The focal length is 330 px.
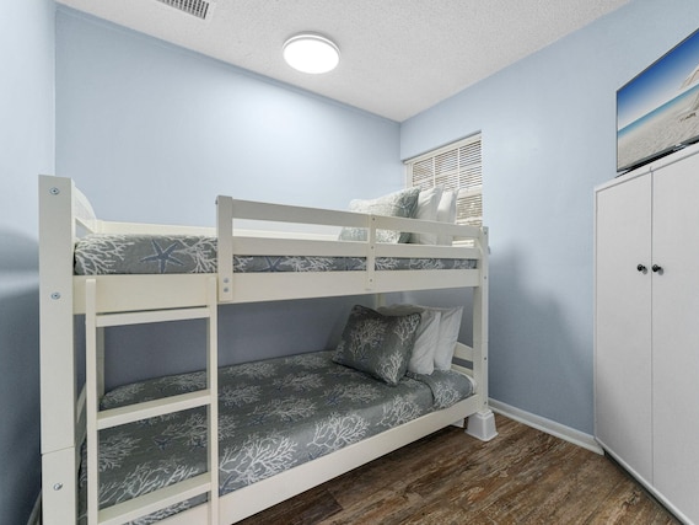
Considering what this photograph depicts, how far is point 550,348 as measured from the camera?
206 centimetres

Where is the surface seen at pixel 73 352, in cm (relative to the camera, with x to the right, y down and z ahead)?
(-77, 25, 95)

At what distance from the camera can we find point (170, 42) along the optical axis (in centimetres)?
215

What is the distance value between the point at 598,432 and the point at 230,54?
3.22m

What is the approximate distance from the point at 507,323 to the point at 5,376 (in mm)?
2587

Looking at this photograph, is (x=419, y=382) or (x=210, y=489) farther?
(x=419, y=382)

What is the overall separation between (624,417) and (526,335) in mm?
716

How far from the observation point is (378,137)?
315 cm

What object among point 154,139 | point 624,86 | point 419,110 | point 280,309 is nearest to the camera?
point 624,86

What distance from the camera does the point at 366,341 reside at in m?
2.04

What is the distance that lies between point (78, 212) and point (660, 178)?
2.31m

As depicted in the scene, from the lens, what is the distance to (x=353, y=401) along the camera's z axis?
160 centimetres

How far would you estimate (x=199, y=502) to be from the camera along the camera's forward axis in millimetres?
1096

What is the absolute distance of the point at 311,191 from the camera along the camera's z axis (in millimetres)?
2727

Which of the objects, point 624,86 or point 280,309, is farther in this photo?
point 280,309

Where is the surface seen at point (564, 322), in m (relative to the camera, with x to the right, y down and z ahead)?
(1.34, 0.37, 1.99)

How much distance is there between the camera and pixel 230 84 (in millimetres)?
2356

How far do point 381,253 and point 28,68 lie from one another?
5.48 feet

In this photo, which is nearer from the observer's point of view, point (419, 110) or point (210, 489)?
point (210, 489)

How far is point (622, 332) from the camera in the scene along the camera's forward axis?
1576mm

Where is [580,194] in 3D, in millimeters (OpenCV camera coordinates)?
(1384, -404, 1911)

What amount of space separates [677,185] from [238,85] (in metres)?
2.58

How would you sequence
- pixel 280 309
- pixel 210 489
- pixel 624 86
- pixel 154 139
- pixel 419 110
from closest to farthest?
pixel 210 489 < pixel 624 86 < pixel 154 139 < pixel 280 309 < pixel 419 110
